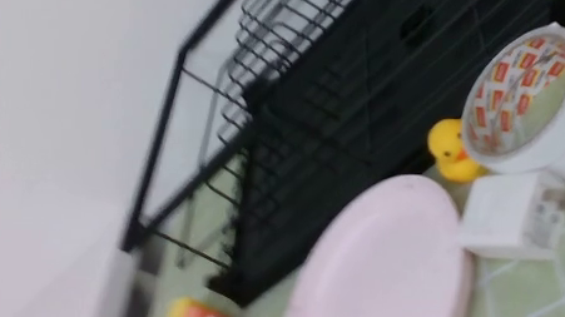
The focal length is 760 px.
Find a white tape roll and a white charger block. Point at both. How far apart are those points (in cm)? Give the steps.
White tape roll: at (546, 104), depth ≈ 47.7 cm
White charger block: at (513, 217), depth ≈ 40.6 cm
Gap in the image plane ≈ 7.4 cm
Depth gap = 47.7 − 40.6 = 7.1 cm
Total distance = √(gap in the image plane² + depth gap²) = √(7.4² + 7.1²) = 10.3 cm
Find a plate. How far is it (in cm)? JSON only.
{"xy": [376, 313], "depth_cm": 49.8}
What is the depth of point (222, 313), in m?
0.68
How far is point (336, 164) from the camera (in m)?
0.61
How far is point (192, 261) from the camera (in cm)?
79.6
